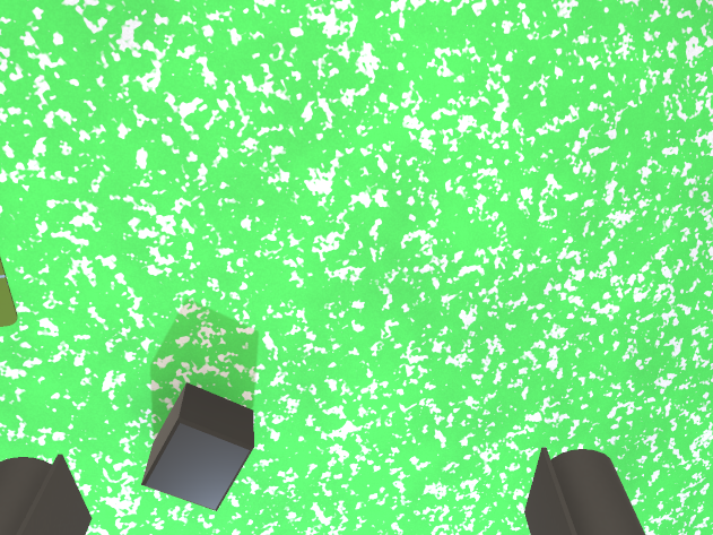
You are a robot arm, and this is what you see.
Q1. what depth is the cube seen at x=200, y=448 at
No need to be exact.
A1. 8 in

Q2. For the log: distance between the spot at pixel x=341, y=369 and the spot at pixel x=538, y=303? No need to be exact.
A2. 4 in

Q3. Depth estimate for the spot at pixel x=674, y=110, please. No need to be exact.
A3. 9 in

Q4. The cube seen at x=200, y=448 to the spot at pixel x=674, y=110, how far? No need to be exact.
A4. 9 in

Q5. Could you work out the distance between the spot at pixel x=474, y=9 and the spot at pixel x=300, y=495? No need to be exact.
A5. 8 in

